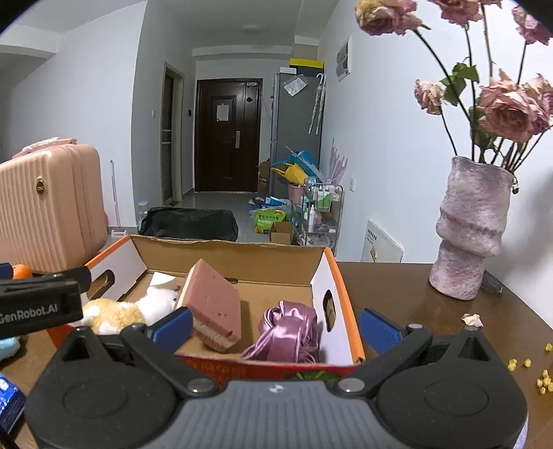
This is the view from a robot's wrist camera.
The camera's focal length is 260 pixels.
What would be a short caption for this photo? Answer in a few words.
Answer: Open box on a dark table
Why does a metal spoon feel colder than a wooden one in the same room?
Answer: Metal conducts heat away from your hand faster than wood does.
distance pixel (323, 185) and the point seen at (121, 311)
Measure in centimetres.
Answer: 177.1 cm
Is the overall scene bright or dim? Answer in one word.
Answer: Bright
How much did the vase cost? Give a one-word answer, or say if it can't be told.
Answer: Unknown
